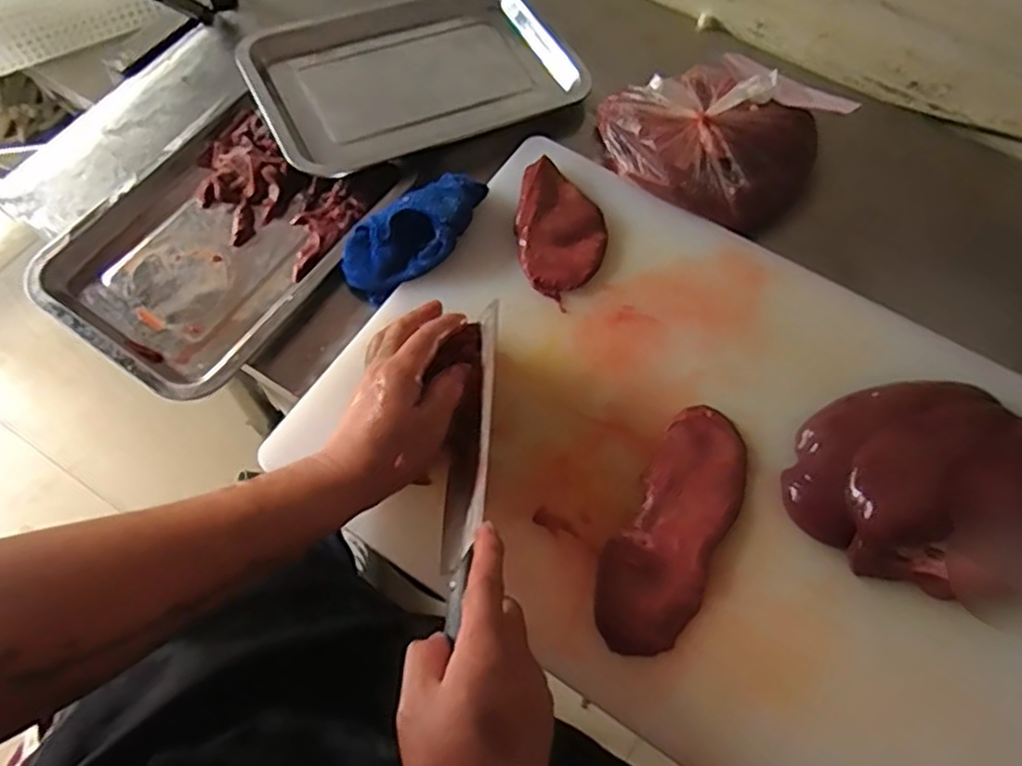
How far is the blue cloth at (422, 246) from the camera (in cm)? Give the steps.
Endpoints: (345, 281), (486, 185)
Real size ~ 14.6 cm
Size in pixels = sqrt((486 - 345)**2 + (281 - 185)**2) = 171 px
Focal length ~ 700 px
Depth = focal length * real size / size in pixels = 700 * 14.6 / 171 = 59.8 cm
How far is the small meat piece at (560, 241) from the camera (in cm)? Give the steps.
Endpoints: (520, 186), (601, 265)
Real size ~ 9.8 cm
Size in pixels = sqrt((601 - 520)**2 + (265 - 186)**2) = 113 px
Depth = focal length * real size / size in pixels = 700 * 9.8 / 113 = 60.7 cm
